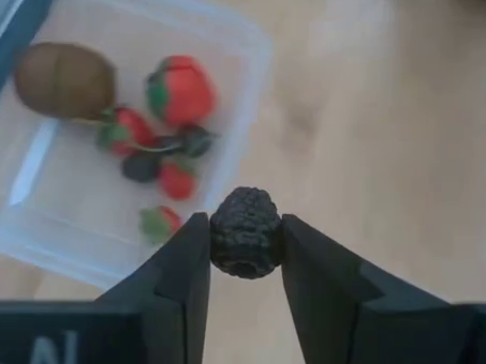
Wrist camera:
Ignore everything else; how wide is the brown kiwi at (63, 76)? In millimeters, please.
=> 62 millimeters.
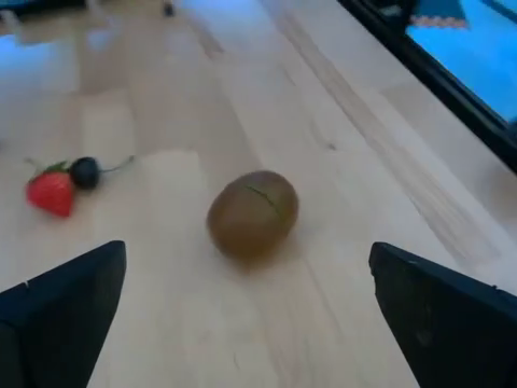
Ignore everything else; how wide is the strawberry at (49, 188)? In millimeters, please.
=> 33 millimeters.
